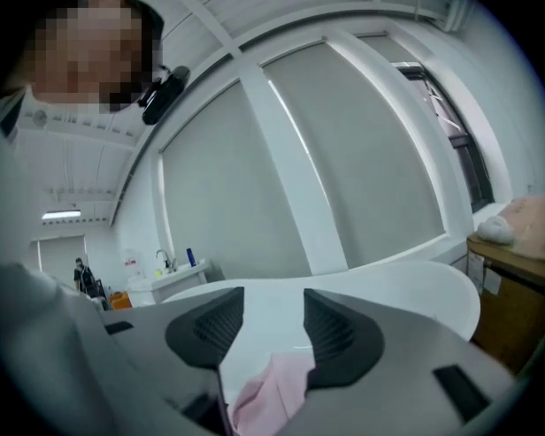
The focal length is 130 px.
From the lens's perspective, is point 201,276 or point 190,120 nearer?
point 201,276

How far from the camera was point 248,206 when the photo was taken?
3.404 ft

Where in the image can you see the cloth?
[270,392]

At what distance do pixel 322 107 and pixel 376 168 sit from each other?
23.39 inches

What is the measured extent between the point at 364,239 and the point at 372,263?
0.561ft

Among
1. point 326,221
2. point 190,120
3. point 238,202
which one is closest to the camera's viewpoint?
point 326,221

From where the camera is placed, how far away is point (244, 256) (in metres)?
1.057

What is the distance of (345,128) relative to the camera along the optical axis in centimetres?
76.4

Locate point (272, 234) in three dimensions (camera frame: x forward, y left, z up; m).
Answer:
(0.970, 0.003, -0.123)

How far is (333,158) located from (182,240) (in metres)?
1.687

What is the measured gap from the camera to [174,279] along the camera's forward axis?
0.715m

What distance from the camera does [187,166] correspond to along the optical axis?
1.326 meters

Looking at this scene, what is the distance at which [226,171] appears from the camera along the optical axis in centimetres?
111.5

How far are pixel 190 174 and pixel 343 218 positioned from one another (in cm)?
151.8

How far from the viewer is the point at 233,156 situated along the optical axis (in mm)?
1088

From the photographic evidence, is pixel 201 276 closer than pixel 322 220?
No

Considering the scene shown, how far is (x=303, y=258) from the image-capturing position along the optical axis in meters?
0.893

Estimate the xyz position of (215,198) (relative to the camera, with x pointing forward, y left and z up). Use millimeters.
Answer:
(1160, 521, 181)
